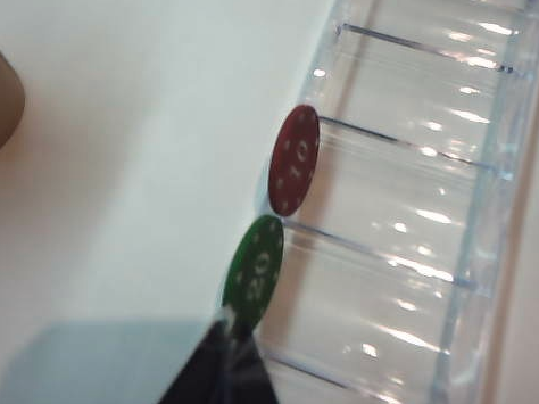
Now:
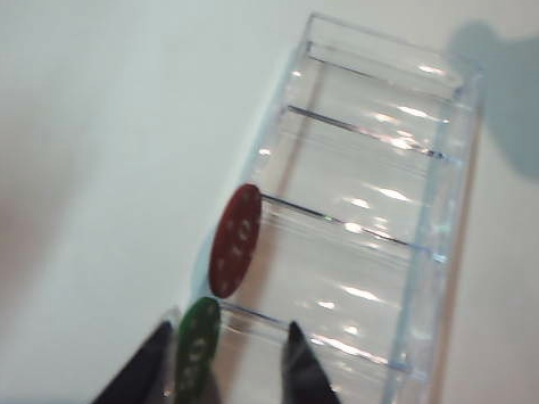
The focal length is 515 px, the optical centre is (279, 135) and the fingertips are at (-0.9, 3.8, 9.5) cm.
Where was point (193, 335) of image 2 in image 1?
[257, 249]
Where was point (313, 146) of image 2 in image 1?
[372, 65]
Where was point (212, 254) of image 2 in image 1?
[270, 173]
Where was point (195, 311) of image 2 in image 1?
[257, 227]
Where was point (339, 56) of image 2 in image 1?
out of view
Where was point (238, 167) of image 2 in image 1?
[294, 91]
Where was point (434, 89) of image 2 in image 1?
out of view
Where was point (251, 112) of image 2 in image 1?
[307, 33]
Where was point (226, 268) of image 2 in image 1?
[286, 187]
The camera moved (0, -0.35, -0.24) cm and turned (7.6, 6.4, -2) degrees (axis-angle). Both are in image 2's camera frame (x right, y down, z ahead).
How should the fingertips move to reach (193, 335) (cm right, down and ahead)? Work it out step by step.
Same point in image 1: (257, 249)
Lens distortion: small, but there's too little parallax to triangulate reliably
Estimated depth: about 14.7 cm
Right of the camera = (x - centre x) * depth / focal length = (193 - 279) * 14.7 / 515 = -2.5 cm
Down from the camera = (y - centre y) * depth / focal length = (335 - 135) * 14.7 / 515 = 5.7 cm
From the fingertips = (right, down, depth) - fingertips = (-2.5, 5.7, 14.7) - (-0.9, 3.8, 9.5) = (-1.6, 1.9, 5.2) cm
Is that point where the fingertips would close? no
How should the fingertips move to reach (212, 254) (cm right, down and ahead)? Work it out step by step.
Same point in image 1: (270, 173)
Lens distortion: small, but there's too little parallax to triangulate reliably
Estimated depth: about 15.4 cm
Right of the camera = (x - centre x) * depth / focal length = (212 - 279) * 15.4 / 515 = -2.0 cm
Down from the camera = (y - centre y) * depth / focal length = (254 - 135) * 15.4 / 515 = 3.6 cm
From the fingertips = (right, down, depth) - fingertips = (-2.0, 3.6, 15.4) - (-0.9, 3.8, 9.5) = (-1.1, -0.2, 5.9) cm
Is that point where the fingertips would close? no
